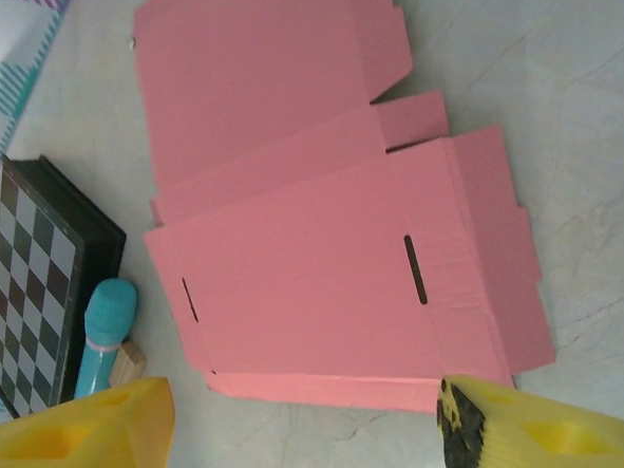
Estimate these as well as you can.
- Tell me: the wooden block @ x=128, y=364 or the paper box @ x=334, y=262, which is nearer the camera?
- The paper box.
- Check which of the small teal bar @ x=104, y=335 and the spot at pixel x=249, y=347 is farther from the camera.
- The small teal bar @ x=104, y=335.
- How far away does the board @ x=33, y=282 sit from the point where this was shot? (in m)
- Approx. 0.451 m.
